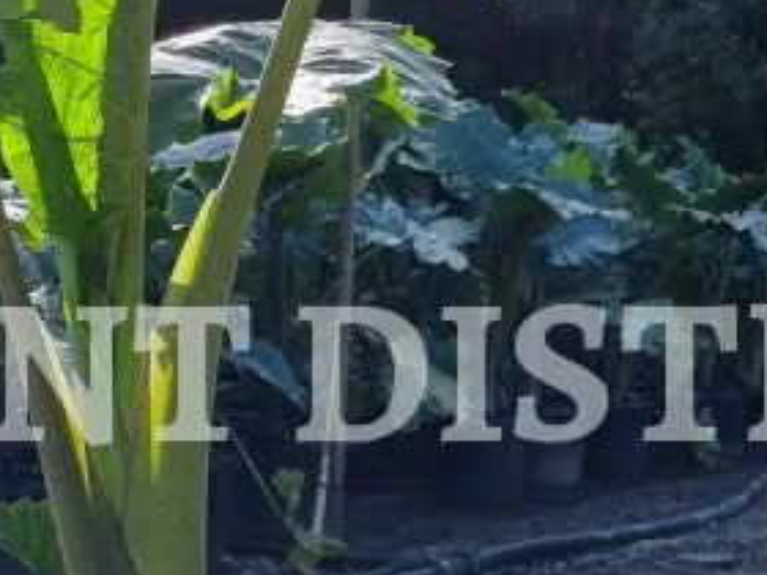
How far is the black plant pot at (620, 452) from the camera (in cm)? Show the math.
Endpoints: (618, 405), (618, 489)
True size ≈ 35.4 cm
Apparent size = 489 - 405 = 84 px
Focal length ≈ 1980 px
Distance from the camera = focal length * true size / apparent size = 1980 * 35.4 / 84 = 834.4 cm
